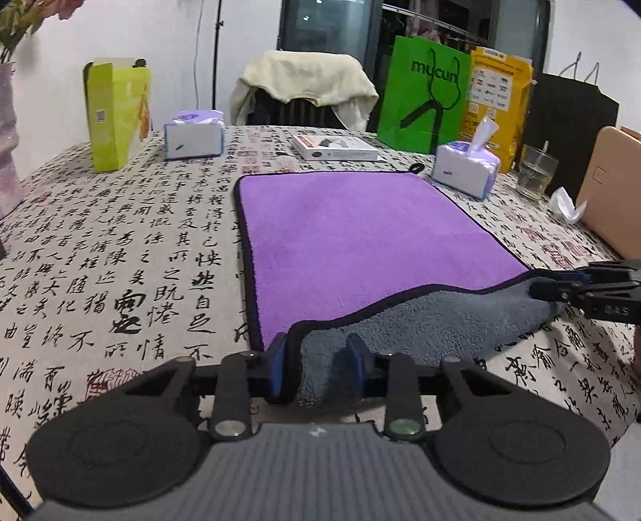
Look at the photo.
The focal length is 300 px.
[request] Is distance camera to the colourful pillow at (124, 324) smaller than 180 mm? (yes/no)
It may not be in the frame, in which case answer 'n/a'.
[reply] n/a
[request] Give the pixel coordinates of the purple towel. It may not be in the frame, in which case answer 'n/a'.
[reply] (353, 229)
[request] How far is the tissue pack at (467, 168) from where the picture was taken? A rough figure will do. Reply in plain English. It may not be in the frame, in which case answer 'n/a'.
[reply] The tissue pack at (467, 168) sits about 417 mm away.
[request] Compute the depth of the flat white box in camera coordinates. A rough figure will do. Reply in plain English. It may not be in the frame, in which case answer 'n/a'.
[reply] It's about 470 mm away.
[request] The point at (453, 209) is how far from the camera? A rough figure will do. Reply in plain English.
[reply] The camera is 364 mm from the point at (453, 209).
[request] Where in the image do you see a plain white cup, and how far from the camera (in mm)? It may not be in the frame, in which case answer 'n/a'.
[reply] n/a
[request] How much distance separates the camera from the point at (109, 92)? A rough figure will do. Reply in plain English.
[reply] It's 310 mm away.
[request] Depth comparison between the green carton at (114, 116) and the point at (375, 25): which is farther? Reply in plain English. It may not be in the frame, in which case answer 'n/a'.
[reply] Probably the point at (375, 25).
